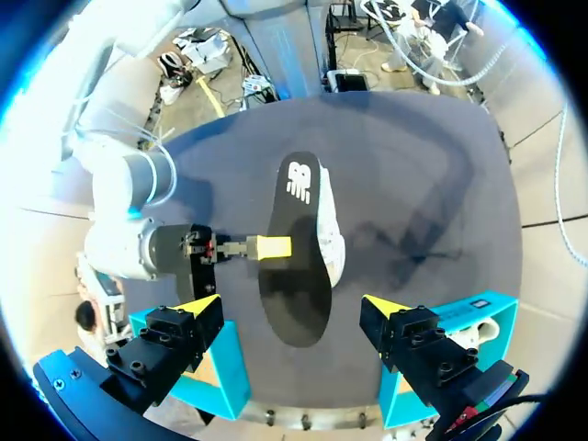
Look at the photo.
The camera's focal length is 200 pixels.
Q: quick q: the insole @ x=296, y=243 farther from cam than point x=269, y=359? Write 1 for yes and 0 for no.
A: 0
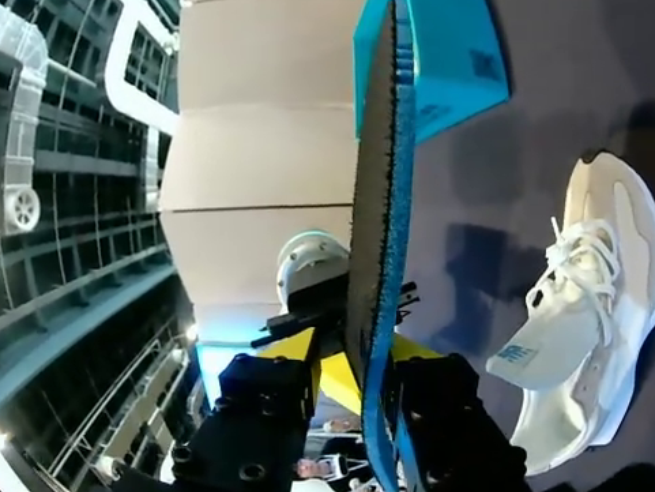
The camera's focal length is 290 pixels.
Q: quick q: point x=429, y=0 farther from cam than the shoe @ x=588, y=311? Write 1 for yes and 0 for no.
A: 1
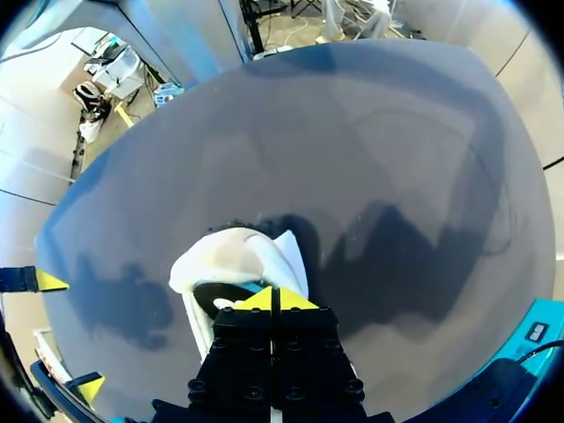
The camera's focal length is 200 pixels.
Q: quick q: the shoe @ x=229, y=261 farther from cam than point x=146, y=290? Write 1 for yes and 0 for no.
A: 0
